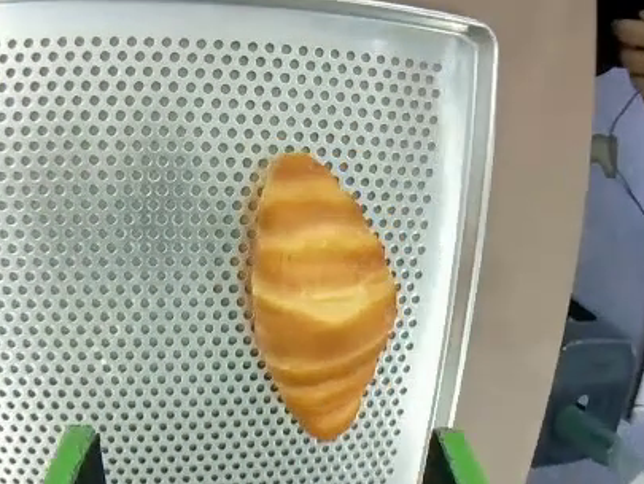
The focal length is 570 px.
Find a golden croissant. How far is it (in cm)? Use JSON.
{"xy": [322, 284], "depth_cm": 24.5}
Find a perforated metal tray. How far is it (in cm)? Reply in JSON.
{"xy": [8, 175], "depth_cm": 25.1}
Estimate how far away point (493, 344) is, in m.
0.329
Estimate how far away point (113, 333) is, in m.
0.281
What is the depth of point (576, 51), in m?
0.290
